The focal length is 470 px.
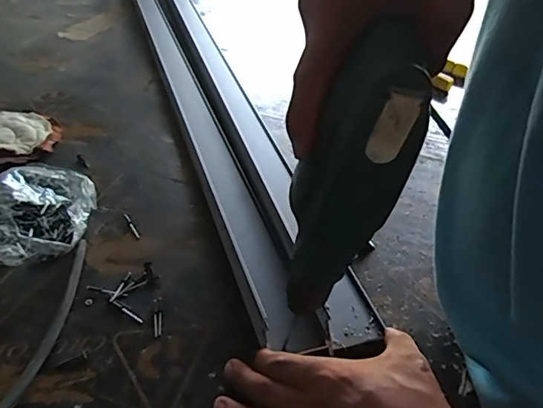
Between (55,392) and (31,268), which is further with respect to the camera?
(31,268)

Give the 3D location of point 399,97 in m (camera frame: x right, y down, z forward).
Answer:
(0.053, -0.044, 0.198)

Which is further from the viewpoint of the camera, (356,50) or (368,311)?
(368,311)

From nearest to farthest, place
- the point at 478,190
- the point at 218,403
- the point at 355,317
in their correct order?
1. the point at 478,190
2. the point at 218,403
3. the point at 355,317

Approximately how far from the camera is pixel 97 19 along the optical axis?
101.9 cm

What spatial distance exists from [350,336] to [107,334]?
0.653 feet

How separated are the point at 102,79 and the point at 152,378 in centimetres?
58.7

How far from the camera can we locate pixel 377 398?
30.1 cm

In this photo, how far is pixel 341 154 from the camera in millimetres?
227

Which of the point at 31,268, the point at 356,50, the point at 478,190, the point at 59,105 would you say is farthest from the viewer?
the point at 59,105

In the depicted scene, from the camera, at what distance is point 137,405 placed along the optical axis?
341 millimetres

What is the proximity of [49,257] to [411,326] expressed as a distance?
0.339m

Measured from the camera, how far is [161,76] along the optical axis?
0.800m

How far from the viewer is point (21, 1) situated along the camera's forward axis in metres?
1.110

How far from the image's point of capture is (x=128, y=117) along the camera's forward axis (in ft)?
2.274

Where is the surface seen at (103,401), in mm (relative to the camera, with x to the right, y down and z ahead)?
(-122, 144, 342)

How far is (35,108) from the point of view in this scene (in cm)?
69.8

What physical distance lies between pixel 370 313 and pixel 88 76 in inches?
25.26

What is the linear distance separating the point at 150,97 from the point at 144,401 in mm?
521

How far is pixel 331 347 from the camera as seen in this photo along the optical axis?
369 mm

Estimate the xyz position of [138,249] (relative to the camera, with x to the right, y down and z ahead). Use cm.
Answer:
(-13.3, 4.5, 47.0)

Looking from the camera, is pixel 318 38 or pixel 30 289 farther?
pixel 30 289

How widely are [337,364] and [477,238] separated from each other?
0.123 meters
